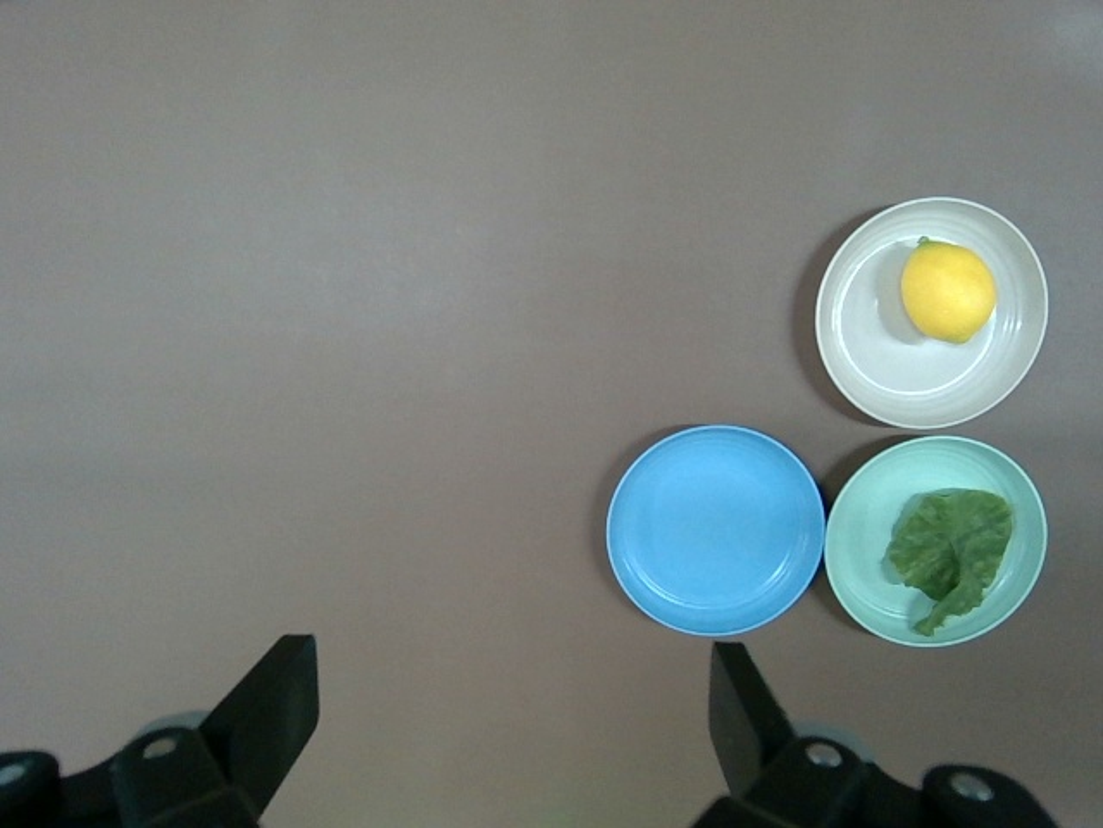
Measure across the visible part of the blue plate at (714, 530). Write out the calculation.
True size ≈ 19.6 cm
Endpoints: (607, 531), (822, 531)
Apparent size = 822 − 607 = 215 px
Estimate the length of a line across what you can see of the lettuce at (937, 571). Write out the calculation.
True size ≈ 13.8 cm
Endpoints: (917, 630), (967, 491)
Apparent size = √((967 − 917)² + (630 − 491)²) = 148 px
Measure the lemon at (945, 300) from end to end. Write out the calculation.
True size ≈ 7.7 cm
Endpoints: (936, 338), (959, 245)
Apparent size = √((959 − 936)² + (338 − 245)²) = 96 px
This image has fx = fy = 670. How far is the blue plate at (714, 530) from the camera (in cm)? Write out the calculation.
Depth = focal length × true size ÷ apparent size = 670 × 19.6 ÷ 215 = 61.1 cm
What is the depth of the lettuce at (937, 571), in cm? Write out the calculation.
Depth = focal length × true size ÷ apparent size = 670 × 13.8 ÷ 148 = 62.5 cm
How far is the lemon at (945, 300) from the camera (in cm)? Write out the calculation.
Depth = focal length × true size ÷ apparent size = 670 × 7.7 ÷ 96 = 53.7 cm
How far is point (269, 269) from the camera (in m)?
0.613
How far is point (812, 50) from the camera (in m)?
0.571
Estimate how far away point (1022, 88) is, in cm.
56.7
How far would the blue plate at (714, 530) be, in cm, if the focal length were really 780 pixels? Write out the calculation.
Depth = focal length × true size ÷ apparent size = 780 × 19.6 ÷ 215 = 71.1 cm
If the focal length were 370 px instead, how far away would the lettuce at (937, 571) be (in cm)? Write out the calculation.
Depth = focal length × true size ÷ apparent size = 370 × 13.8 ÷ 148 = 34.5 cm
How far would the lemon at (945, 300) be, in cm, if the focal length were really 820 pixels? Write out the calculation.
Depth = focal length × true size ÷ apparent size = 820 × 7.7 ÷ 96 = 65.8 cm
